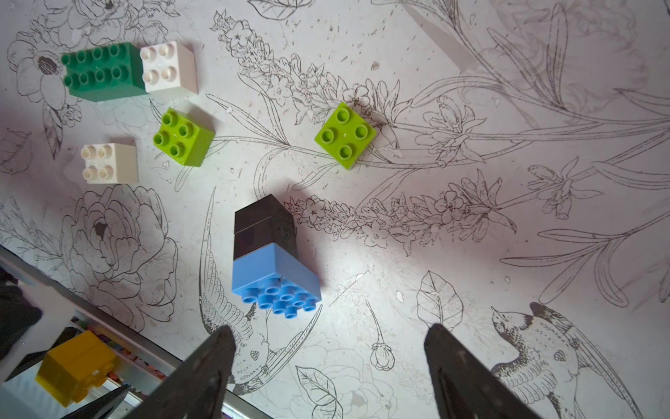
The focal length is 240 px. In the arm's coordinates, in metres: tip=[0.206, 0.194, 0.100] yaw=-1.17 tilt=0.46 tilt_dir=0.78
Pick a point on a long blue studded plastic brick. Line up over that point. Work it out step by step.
Long blue studded plastic brick: at (273, 280)
Going straight down, the gripper lands at: (351, 268)
Offset right in the image ~ -0.041 m
Offset up in the image ~ 0.009 m (measured in the arm's xy plane; from this camera angle, the point appears below the landing spot)
Image right, in the arm's axes = (cos(yaw), sin(yaw)) = (cos(-1.17), sin(-1.17)) = (0.390, -0.921)
Image up, in the arm's axes = (-sin(yaw), cos(yaw)) = (0.921, 0.390)
Move = offset right * image right + offset up * image up = -0.041 * (0.390, -0.921) + 0.009 * (0.921, 0.390) = (-0.008, 0.041) m
Goal = tip + move = (0.206, 0.194) + (-0.008, 0.041) = (0.198, 0.235) m
Distance to move = sqrt((-0.008)**2 + 0.041**2) = 0.042 m
Lined up before the move (within 0.02 m)? 0.042 >= 0.02, so no
